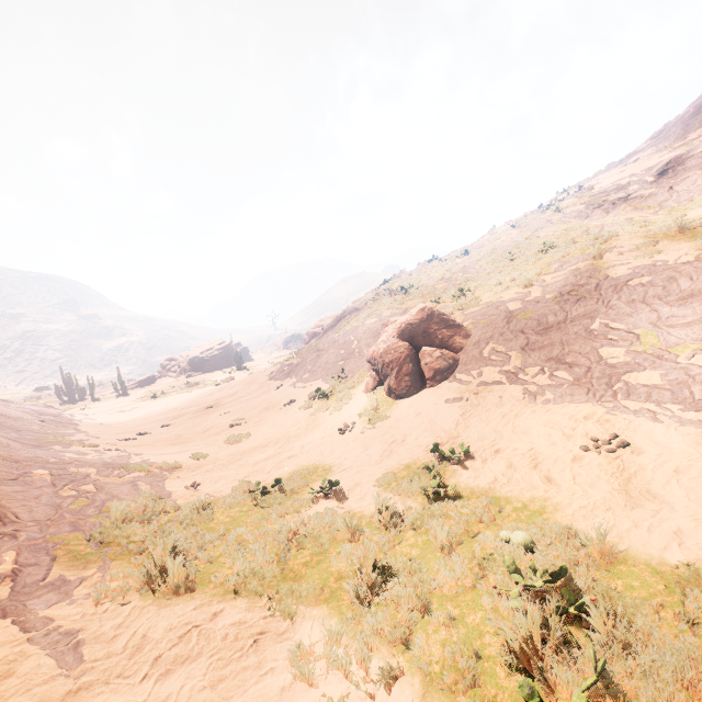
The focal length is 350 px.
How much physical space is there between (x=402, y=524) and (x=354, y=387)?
353 inches

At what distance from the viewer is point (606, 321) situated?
30.6ft

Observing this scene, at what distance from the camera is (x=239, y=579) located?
488 centimetres

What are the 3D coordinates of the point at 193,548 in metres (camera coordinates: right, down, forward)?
(-2.54, 3.19, 5.66)

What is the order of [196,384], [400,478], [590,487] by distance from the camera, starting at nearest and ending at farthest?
[590,487] → [400,478] → [196,384]

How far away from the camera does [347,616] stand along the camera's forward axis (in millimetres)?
4242

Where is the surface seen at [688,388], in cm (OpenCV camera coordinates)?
(652, 73, 679)

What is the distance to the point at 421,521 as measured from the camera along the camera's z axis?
581 cm

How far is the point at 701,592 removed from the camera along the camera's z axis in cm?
358

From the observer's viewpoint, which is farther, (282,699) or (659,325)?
(659,325)

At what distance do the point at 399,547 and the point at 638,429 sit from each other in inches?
200

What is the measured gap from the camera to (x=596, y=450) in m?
6.51

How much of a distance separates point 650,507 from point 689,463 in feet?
4.29

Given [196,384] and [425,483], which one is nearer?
[425,483]

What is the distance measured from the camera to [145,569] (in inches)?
191

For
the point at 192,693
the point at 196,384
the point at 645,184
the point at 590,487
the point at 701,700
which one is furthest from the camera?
the point at 196,384

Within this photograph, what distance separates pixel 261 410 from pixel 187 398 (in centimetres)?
1442

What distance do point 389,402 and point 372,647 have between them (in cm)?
847

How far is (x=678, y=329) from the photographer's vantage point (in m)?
7.93

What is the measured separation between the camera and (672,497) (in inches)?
199

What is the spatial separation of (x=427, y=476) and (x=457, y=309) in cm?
969

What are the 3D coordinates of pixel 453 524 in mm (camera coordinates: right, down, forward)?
(1648, 2794, 5641)

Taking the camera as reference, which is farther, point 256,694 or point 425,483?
point 425,483
